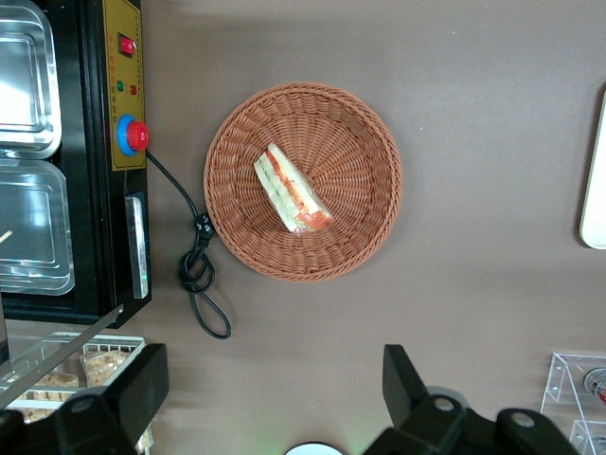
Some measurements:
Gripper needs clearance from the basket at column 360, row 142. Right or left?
left
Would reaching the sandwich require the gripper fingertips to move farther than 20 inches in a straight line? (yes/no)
No
